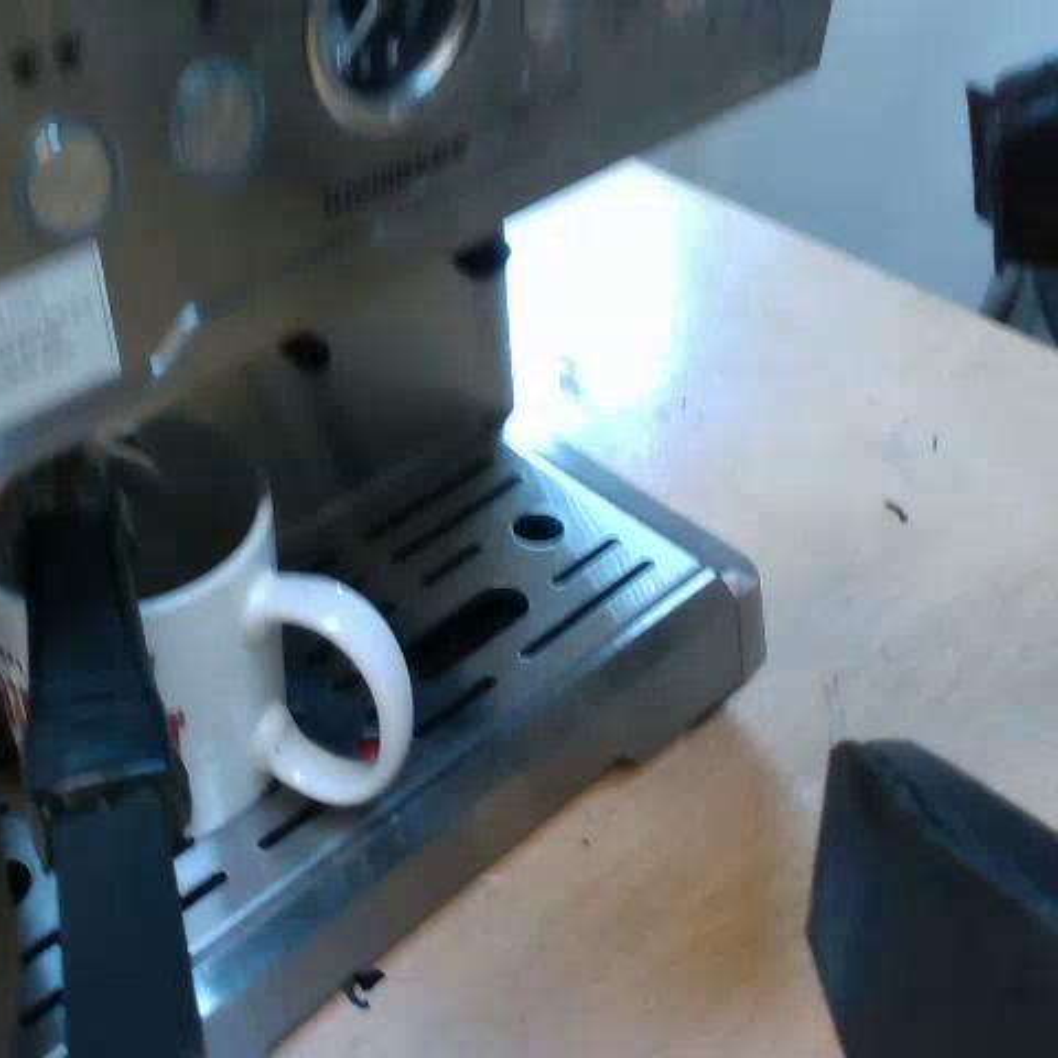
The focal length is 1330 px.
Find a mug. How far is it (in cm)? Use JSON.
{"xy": [212, 589], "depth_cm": 32.9}
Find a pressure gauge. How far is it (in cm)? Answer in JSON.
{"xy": [380, 54], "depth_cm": 25.1}
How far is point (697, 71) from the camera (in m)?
0.319
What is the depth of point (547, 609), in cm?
45.1
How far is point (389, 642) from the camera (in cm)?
34.1
